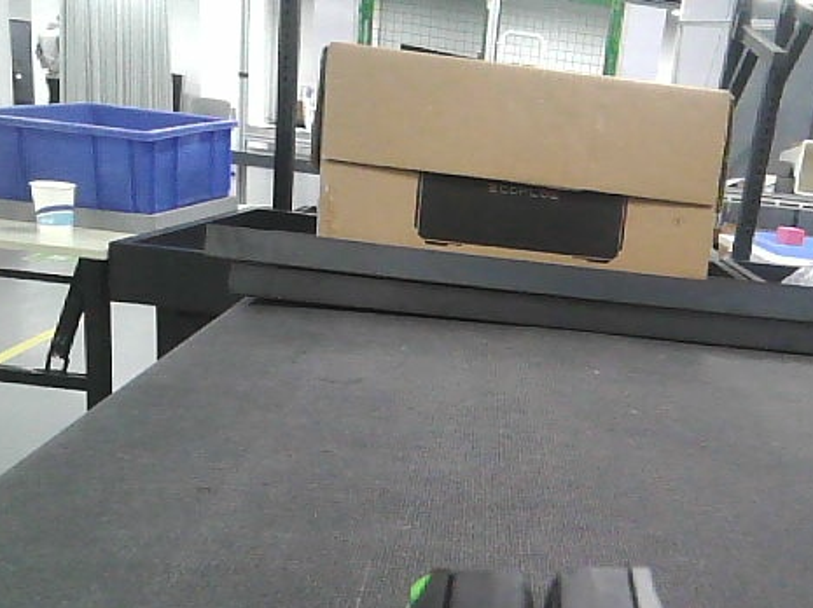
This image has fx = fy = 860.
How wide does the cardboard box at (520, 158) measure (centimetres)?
Roughly 21 centimetres.

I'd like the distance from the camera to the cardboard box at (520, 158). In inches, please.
It's roughly 37 inches from the lens.

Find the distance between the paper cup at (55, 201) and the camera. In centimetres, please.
I'd estimate 131 centimetres.

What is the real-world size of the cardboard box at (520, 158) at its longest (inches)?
I'd guess 17 inches.

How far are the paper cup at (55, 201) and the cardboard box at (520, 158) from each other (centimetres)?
About 80 centimetres.

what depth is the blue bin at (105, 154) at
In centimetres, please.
About 137 centimetres from the camera.

